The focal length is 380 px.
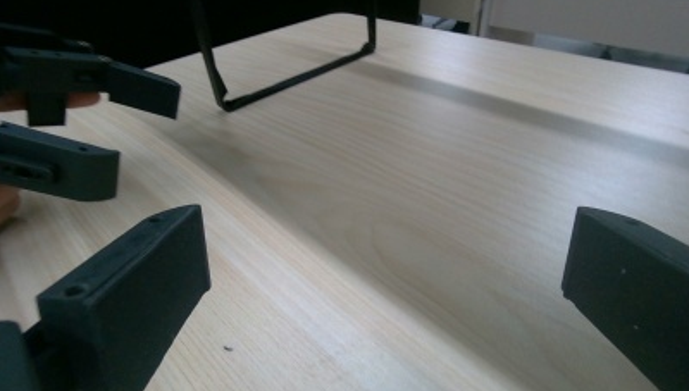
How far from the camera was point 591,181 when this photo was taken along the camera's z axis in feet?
0.695

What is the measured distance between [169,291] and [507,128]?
248 mm

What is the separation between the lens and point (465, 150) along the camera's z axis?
0.798ft

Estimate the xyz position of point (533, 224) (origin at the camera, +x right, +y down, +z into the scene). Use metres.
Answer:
(0.096, 0.015, 0.188)

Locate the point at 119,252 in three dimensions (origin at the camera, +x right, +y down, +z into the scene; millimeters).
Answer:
(-42, 11, 70)

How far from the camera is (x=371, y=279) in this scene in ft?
0.552

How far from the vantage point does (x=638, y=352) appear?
0.073m

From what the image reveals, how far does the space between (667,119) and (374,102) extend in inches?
8.30

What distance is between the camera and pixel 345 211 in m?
0.204

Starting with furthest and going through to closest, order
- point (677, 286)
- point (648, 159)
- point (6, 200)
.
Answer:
point (648, 159), point (6, 200), point (677, 286)

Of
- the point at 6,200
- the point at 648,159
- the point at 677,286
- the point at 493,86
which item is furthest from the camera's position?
the point at 493,86

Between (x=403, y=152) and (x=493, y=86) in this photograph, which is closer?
(x=403, y=152)

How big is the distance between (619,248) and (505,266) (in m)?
0.097

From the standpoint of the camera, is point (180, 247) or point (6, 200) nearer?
point (180, 247)

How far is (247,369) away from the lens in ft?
0.456

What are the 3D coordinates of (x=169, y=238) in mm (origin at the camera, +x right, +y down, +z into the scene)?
(-35, 9, 76)

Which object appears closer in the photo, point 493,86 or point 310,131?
point 310,131

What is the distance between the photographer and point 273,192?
8.69 inches

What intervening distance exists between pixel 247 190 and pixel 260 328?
0.094 meters

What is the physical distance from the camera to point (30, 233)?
202 mm

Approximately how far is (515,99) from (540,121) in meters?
0.038

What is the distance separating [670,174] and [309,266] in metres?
0.214

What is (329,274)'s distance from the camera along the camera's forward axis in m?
0.172
